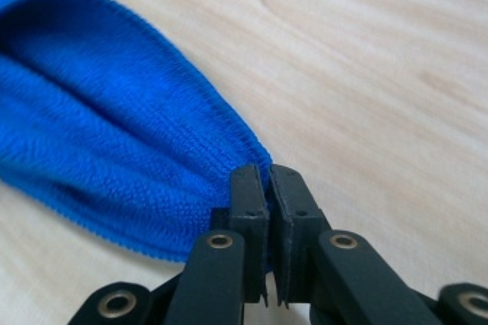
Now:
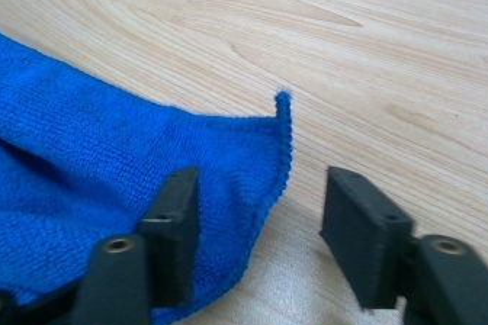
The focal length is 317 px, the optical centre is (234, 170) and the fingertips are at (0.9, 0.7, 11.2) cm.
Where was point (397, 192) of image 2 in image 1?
[426, 158]
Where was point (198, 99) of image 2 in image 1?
[226, 52]
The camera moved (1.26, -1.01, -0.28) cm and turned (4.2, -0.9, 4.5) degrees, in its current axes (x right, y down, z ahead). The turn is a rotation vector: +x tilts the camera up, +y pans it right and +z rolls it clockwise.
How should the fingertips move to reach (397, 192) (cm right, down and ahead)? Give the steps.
In image 1: (426, 158)
Lens distortion: small
Corrected for the turn = (426, 158) rotated by (-4.2, 0.9, -4.5) degrees = (432, 166)
Parallax in x = 432 - 397 = 35 px
Pixels from centre = 432 - 234 = 198 px
Depth = (focal length * move right - pixels from centre * move ahead) / parallax = (317 * 1.26 - 198 * (-0.28)) / 35 = (399.42 - (-55.44)) / 35 = 454.86 / 35 = 13.0 cm
Right of the camera = (x - centre x) * depth / focal length = (397 - 234) * 13.0 / 317 = 6.7 cm
Down from the camera = (y - centre y) * depth / focal length = (192 - 170) * 13.0 / 317 = 0.9 cm
Offset = (right, down, depth) - fingertips = (6.7, 0.9, 13.0) - (0.9, 0.7, 11.2) = (5.8, 0.2, 1.8) cm
Between the fingers? no
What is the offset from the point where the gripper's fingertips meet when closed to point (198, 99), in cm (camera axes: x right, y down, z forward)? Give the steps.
In image 1: (226, 52)
Lens distortion: small
Corrected for the turn = (226, 52) rotated by (-4.2, 0.9, -4.5) degrees = (223, 79)
Parallax in x = 223 - 198 = 25 px
Pixels from centre = 223 - 234 = -11 px
Depth = (focal length * move right - pixels from centre * move ahead) / parallax = (317 * 1.26 - (-11) * (-0.28)) / 25 = (399.42 - 3.08) / 25 = 396.34 / 25 = 15.9 cm
Right of the camera = (x - centre x) * depth / focal length = (198 - 234) * 15.9 / 317 = -1.8 cm
Down from the camera = (y - centre y) * depth / focal length = (99 - 170) * 15.9 / 317 = -3.6 cm
Offset = (right, down, depth) - fingertips = (-1.8, -3.6, 15.9) - (0.9, 0.7, 11.2) = (-2.7, -4.3, 4.7) cm
Between the fingers? no
